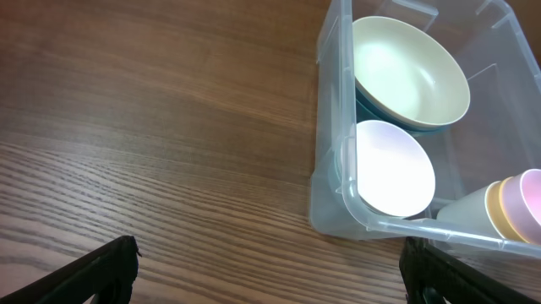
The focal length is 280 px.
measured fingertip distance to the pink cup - 0.304 m
